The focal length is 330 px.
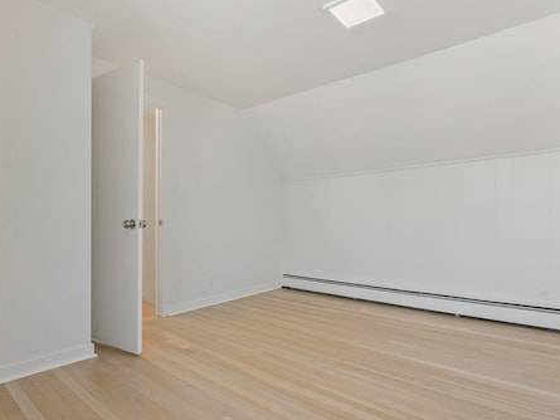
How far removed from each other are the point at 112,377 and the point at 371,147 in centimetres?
336

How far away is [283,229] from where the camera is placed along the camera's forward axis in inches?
195

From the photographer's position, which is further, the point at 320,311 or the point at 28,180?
the point at 320,311

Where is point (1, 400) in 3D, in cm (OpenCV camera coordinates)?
(-149, 102, 168)

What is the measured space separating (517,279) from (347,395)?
2.36m

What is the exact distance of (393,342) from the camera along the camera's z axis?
263 cm

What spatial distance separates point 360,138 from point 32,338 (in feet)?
11.6

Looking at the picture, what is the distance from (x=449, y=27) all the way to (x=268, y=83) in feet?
5.44

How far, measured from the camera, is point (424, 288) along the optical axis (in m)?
3.68

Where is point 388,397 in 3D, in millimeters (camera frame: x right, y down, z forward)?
(592, 1036, 1777)

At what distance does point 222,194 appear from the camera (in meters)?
4.01

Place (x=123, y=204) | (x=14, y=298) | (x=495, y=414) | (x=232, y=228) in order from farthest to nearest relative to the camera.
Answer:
(x=232, y=228), (x=123, y=204), (x=14, y=298), (x=495, y=414)

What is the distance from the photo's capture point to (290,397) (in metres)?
1.77

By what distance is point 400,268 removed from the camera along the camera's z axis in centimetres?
387

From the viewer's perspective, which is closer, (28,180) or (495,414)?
(495,414)

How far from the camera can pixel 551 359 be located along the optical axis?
2.33 meters

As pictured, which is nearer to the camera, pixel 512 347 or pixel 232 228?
pixel 512 347

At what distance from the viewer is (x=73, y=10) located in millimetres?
2234

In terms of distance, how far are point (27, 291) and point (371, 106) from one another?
3.35 m

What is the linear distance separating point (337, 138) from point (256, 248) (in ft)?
5.80

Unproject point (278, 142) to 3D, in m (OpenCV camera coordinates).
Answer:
(-0.02, -0.90, 4.54)

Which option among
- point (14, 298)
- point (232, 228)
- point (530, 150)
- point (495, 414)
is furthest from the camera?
point (232, 228)

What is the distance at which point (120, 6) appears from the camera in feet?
7.21
